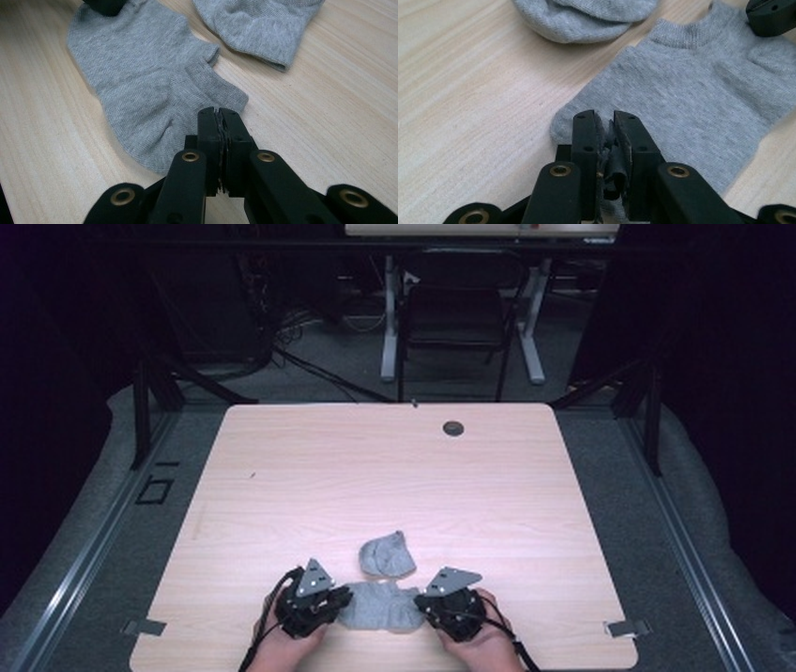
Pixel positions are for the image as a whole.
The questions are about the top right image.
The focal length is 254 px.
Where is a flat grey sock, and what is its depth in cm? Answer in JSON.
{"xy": [697, 97], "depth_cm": 12.7}
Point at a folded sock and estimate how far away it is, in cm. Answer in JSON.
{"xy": [586, 7], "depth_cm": 13.9}
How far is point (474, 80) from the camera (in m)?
0.131
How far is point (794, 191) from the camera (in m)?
0.113
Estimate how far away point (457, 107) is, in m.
0.123
